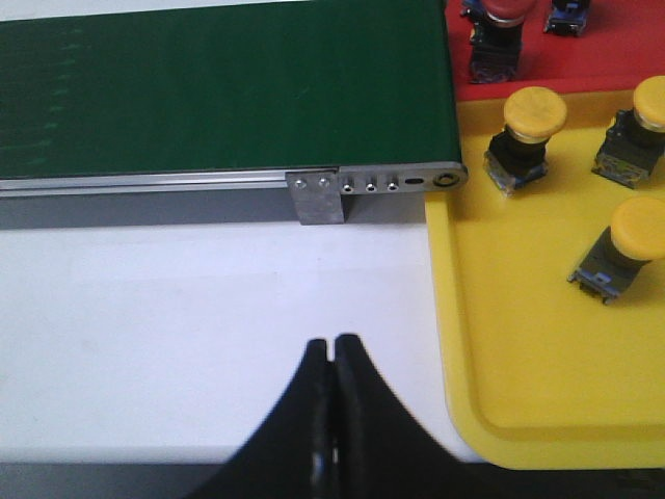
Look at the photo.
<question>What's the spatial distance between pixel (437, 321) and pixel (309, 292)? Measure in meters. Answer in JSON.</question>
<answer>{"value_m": 0.096}</answer>
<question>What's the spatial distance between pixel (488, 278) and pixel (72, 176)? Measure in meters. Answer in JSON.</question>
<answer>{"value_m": 0.286}</answer>
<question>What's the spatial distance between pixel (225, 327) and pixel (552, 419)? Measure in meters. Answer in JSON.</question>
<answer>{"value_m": 0.216}</answer>
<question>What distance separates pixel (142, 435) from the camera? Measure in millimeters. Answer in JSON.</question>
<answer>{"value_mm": 327}</answer>
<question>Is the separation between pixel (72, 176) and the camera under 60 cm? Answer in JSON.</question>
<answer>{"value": true}</answer>
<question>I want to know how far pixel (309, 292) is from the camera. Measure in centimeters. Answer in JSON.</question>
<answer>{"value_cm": 36.2}</answer>
